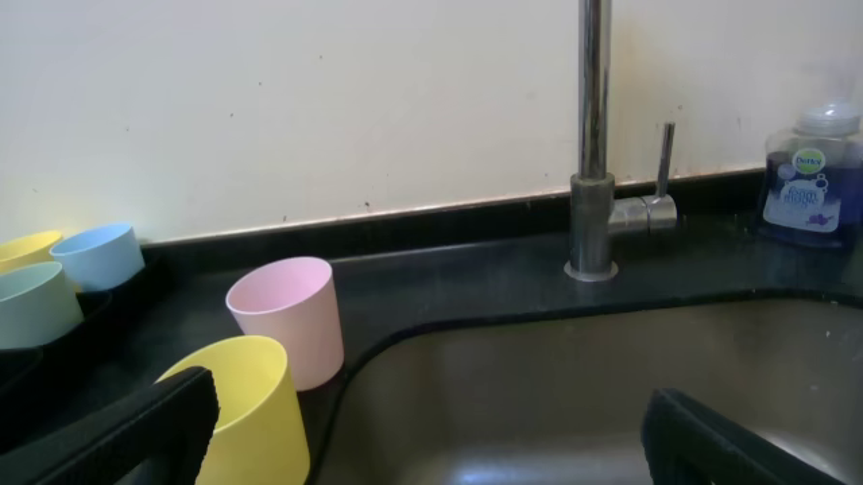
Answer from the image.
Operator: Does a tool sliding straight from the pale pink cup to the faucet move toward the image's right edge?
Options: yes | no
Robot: yes
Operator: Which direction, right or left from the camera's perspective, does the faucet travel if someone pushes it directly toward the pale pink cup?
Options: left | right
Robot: left
